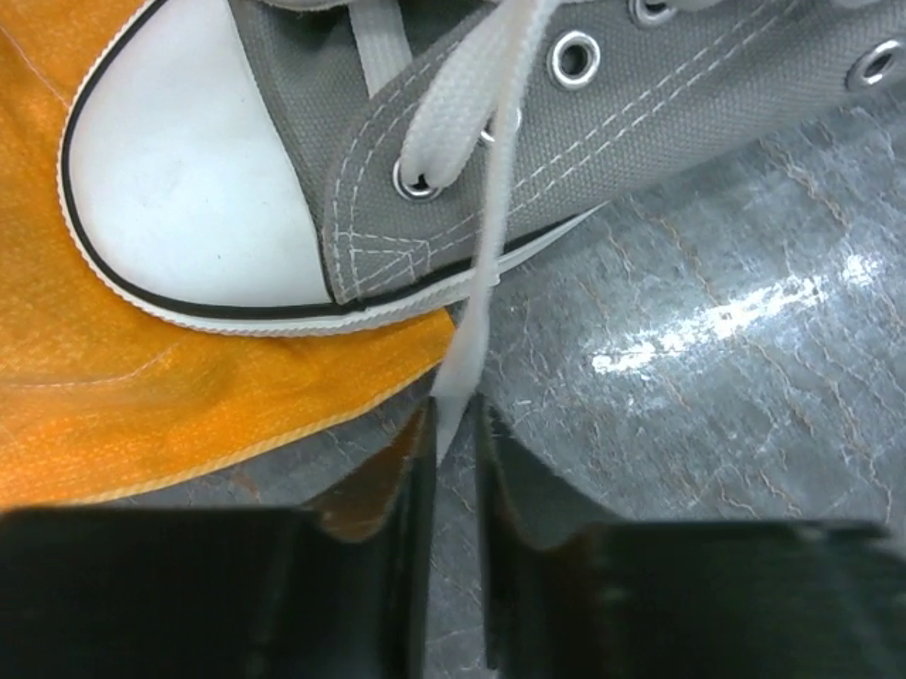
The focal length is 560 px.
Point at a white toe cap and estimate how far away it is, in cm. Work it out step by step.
Location: (187, 201)
Opposite edges: (120, 40), (227, 306)
Size in pixels = √((227 - 120)² + (306 - 40)²) = 287 px
Real size ≈ 5.7 cm
Distance = focal length · real size / size in pixels = 560 · 5.7 / 287 = 11.1 cm
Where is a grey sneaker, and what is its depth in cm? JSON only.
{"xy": [278, 170], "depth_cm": 10.2}
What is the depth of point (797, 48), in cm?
8.8
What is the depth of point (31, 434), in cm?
13.1
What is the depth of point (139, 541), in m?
0.033
